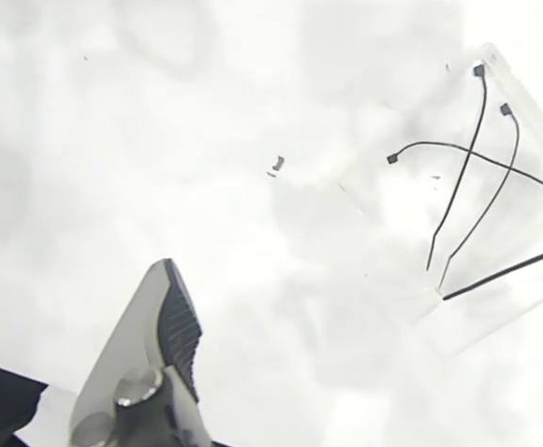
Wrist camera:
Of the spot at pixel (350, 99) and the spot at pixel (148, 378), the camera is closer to the spot at pixel (148, 378).
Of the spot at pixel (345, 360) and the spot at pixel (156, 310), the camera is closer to the spot at pixel (156, 310).
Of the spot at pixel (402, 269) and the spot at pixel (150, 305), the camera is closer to the spot at pixel (150, 305).
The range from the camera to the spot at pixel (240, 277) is 24.2 centimeters.
